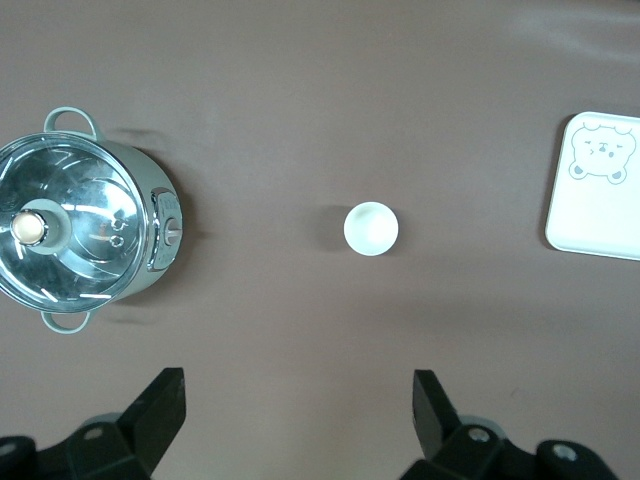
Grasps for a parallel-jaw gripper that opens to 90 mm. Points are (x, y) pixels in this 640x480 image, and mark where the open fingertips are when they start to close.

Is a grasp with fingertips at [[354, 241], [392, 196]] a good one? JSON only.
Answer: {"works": false, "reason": "finger_hits_object"}

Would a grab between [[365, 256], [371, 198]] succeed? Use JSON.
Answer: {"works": true}

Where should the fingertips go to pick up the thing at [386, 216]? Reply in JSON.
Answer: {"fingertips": [[352, 252], [386, 202]]}

